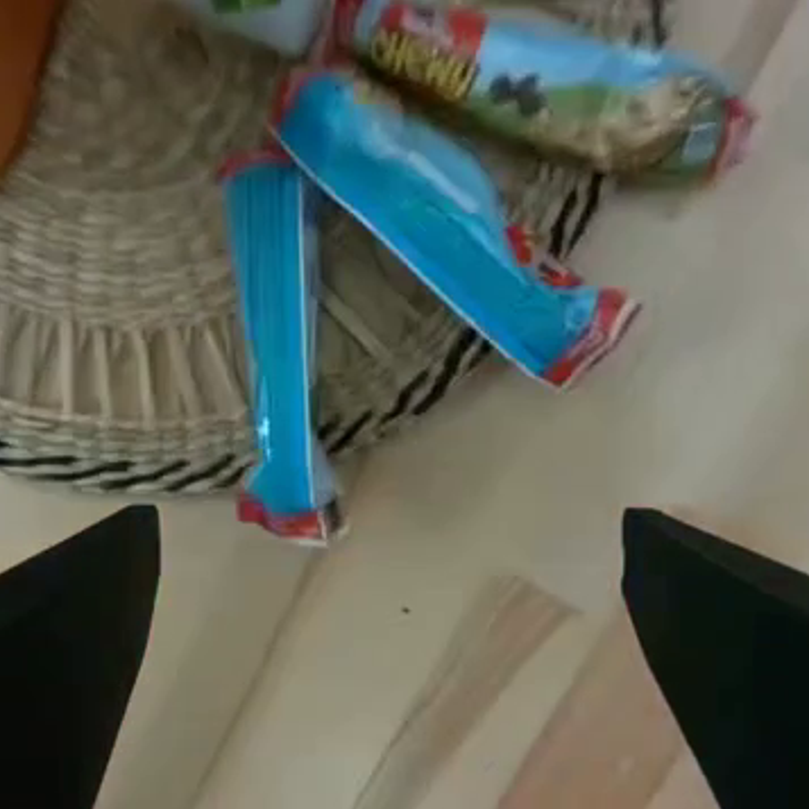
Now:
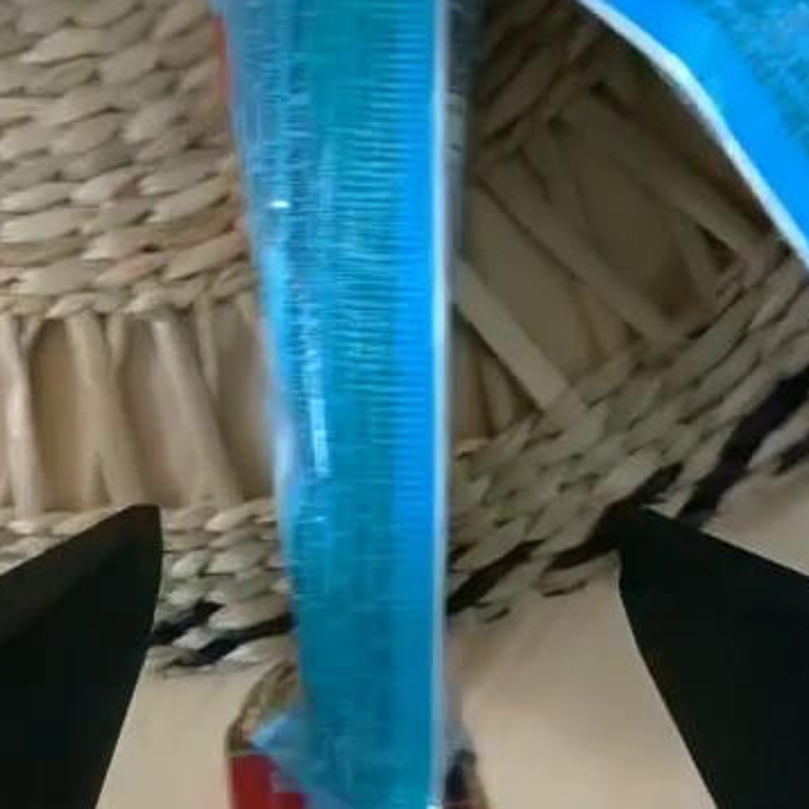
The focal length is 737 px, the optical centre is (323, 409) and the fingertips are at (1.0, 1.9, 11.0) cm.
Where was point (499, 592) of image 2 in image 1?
[358, 437]
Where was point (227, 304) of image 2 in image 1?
[234, 317]
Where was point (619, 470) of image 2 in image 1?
[403, 374]
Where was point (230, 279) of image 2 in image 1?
[233, 308]
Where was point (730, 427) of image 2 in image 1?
[446, 353]
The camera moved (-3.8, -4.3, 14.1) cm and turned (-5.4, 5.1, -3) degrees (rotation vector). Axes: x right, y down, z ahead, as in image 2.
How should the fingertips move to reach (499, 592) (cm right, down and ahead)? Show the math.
Same point in image 1: (358, 437)
Lens distortion: small
With the camera's turn undone = (358, 437) rotated by (5.4, -5.1, 3) degrees = (293, 368)
Disparity in y = 368 - 592 = -224 px
Pixels from centre = 368 - 409 = -41 px
Depth = (focal length × move down - pixels from centre × move ahead) / disparity = (737 × (-4.3) - (-41) × 14.1) / (-224) = (-3169.1 - (-578.1)) / (-224) = -2591 / (-224) = 11.6 cm
Right of the camera = (x - centre x) × depth / focal length = (499 - 323) × 11.6 / 737 = 2.8 cm
Down from the camera = (y - centre y) × depth / focal length = (592 - 409) × 11.6 / 737 = 2.9 cm
Offset = (right, down, depth) - fingertips = (2.8, 2.9, 11.6) - (1.0, 1.9, 11.0) = (1.8, 1.0, 0.6) cm
Would the fingertips close on that exact spot? maybe
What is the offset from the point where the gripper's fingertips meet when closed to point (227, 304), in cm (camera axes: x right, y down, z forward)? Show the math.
Same point in image 1: (234, 317)
Lens distortion: small
With the camera's turn undone = (234, 317) rotated by (5.4, -5.1, 3) degrees = (171, 237)
Disparity in y = 237 - 304 = -67 px
Pixels from centre = 237 - 409 = -172 px
Depth = (focal length × move down - pixels from centre × move ahead) / disparity = (737 × (-4.3) - (-172) × 14.1) / (-67) = (-3169.1 - (-2425.2)) / (-67) = -743.9 / (-67) = 11.1 cm
Right of the camera = (x - centre x) × depth / focal length = (227 - 323) × 11.1 / 737 = -1.4 cm
Down from the camera = (y - centre y) × depth / focal length = (304 - 409) × 11.1 / 737 = -1.6 cm
Offset = (right, down, depth) - fingertips = (-1.4, -1.6, 11.1) - (1.0, 1.9, 11.0) = (-2.4, -3.5, 0.1) cm
Would the fingertips close on that exact spot? no
